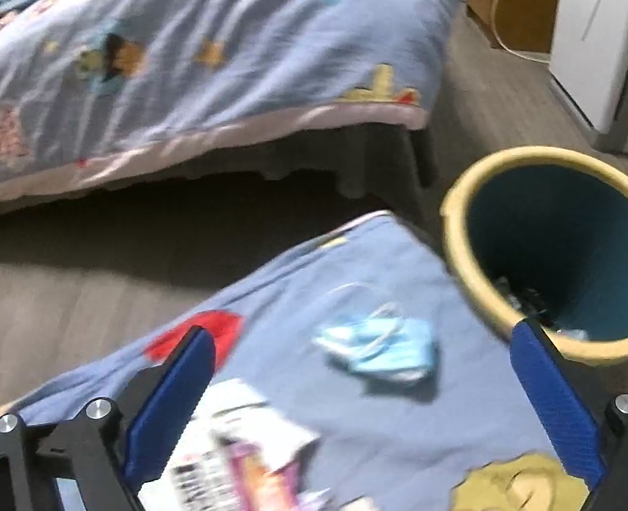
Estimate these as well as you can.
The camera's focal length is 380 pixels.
Question: Range to the point at (x=367, y=270)? No need to be exact. Use a full sentence.
Answer: The camera sees the point at (x=367, y=270) at a depth of 33 cm.

Question: The point at (x=123, y=257): how much farther than the point at (x=317, y=306)? No need to be exact. Use a full sentence.
Answer: Subtracting the depth of the point at (x=317, y=306) from that of the point at (x=123, y=257) gives 40 cm.

Question: What's the distance from my viewpoint to the point at (x=325, y=95)? No need to be exact. Use a full sentence.
Answer: The point at (x=325, y=95) lies at roughly 35 cm from the camera.

